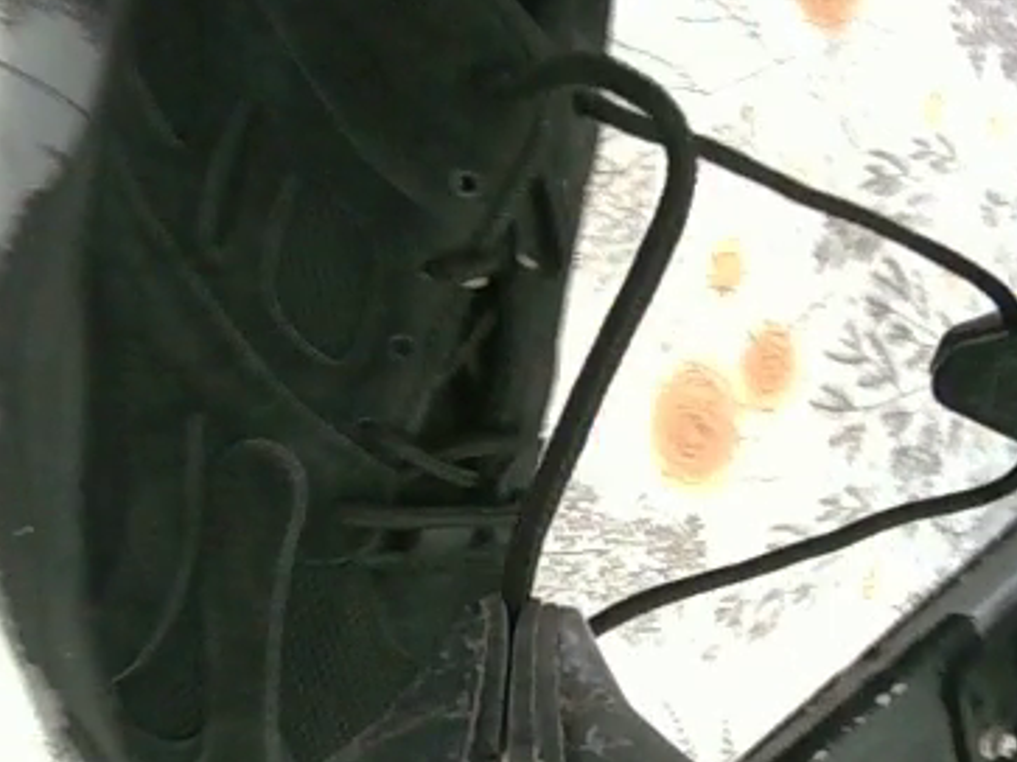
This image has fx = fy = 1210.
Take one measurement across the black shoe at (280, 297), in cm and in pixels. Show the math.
Actual size ≈ 11.1 cm
Edge pixels: (2, 264), (555, 330)
Apparent size = √((555 - 2)² + (330 - 264)²) = 557 px
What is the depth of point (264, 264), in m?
0.199
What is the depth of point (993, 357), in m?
0.229
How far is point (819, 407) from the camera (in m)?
0.416
